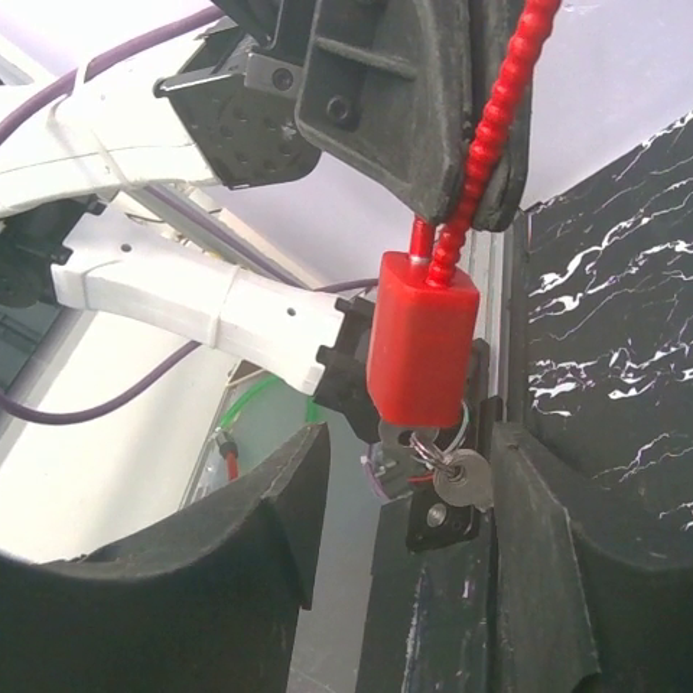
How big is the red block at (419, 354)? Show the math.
Actual span ≈ 3.0 cm
Endpoints: (409, 426), (429, 286)
Apparent span = √((429 − 409)² + (426 − 286)²) = 141 px
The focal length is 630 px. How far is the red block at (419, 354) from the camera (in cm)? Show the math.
Distance from the camera = focal length × actual span / apparent span = 630 × 3.0 / 141 = 13.4 cm
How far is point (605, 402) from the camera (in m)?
0.443
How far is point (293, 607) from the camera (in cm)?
9.8
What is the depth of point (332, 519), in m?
0.607
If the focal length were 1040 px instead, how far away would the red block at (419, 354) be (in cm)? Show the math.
Distance from the camera = focal length × actual span / apparent span = 1040 × 3.0 / 141 = 22.1 cm
